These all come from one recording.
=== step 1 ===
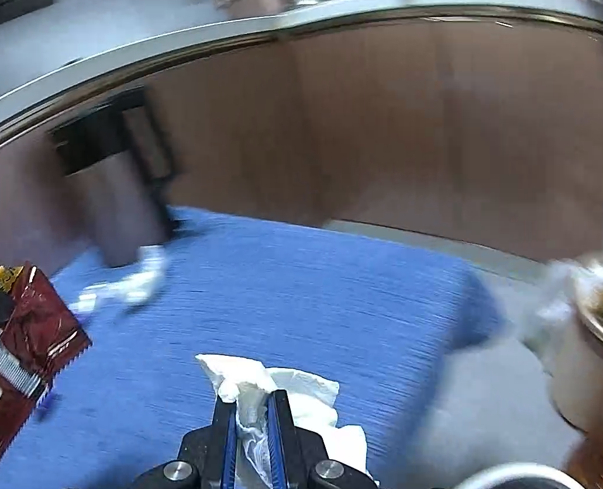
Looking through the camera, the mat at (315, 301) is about 33.3 cm away.
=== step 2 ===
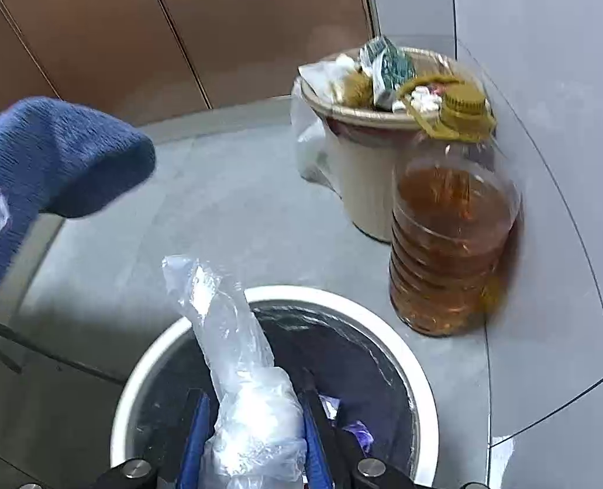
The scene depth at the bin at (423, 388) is 22.2 cm.
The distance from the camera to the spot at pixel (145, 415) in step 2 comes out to 25.5 cm.
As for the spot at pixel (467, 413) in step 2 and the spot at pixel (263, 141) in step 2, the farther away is the spot at pixel (263, 141) in step 2.
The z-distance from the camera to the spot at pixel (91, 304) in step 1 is 39.5 cm.
